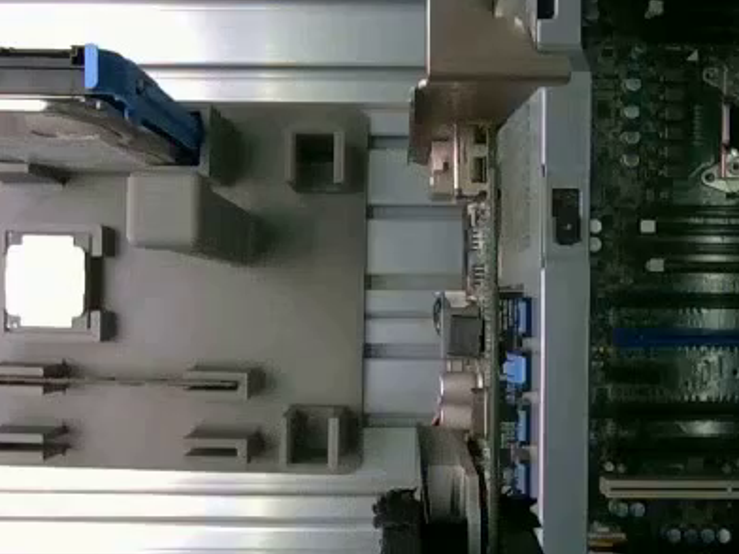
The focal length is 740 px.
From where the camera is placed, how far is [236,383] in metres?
0.40

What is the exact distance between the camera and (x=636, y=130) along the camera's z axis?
0.37 metres

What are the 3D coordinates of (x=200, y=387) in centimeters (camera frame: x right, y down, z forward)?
(-8.9, 5.9, 39.9)

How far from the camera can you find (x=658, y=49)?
0.37m

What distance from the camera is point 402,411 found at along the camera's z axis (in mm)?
397

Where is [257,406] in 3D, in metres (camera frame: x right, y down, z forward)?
(-0.059, 0.069, 0.396)

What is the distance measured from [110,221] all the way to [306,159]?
0.11 metres

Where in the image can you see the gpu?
(468,470)

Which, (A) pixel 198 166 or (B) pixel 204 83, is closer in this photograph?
(A) pixel 198 166

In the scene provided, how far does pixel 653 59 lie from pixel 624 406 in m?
0.18

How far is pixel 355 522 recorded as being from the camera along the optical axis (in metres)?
0.40

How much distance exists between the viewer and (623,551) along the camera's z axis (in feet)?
1.21

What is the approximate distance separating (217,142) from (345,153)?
66mm

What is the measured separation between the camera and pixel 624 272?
374 mm

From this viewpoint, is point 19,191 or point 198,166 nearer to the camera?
point 198,166

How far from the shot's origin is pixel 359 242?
397 millimetres

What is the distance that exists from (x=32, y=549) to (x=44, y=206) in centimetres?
18.9
